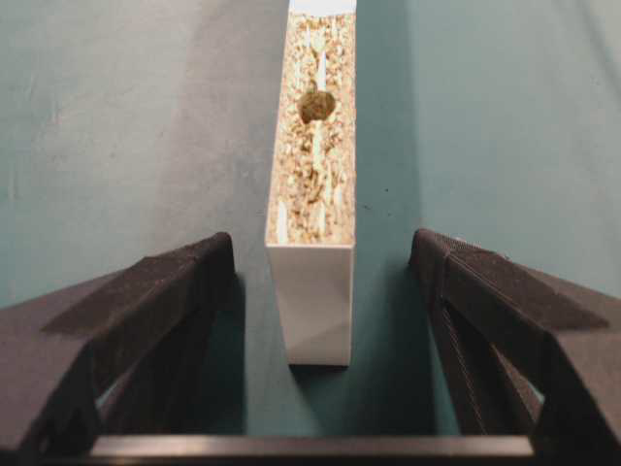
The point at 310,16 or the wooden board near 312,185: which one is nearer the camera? The wooden board near 312,185
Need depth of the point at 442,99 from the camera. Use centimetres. 20.9 centimetres
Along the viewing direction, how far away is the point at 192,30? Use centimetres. 23.4 centimetres
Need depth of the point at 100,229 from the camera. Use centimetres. 18.5 centimetres
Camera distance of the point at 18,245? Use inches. 7.2 inches
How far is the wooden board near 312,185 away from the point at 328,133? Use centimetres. 1.3 centimetres
